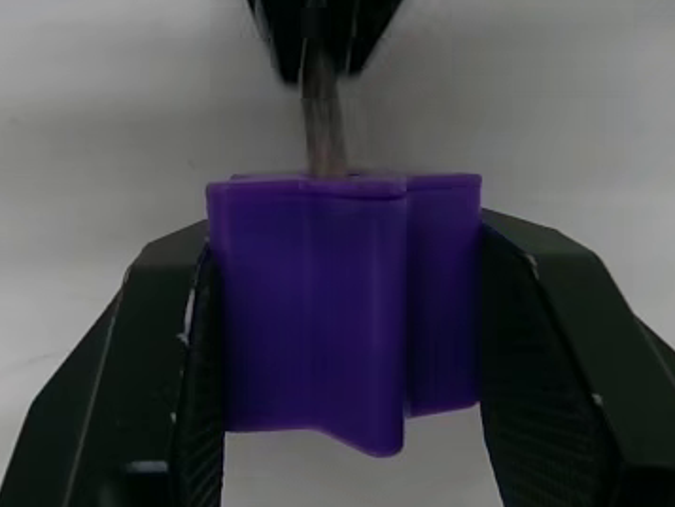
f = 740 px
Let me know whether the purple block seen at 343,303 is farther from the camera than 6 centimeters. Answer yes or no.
yes
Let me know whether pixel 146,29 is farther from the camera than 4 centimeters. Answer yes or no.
yes
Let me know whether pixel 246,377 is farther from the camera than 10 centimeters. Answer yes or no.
no
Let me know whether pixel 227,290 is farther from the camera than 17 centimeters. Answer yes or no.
no
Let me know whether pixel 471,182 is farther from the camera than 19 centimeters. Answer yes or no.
no
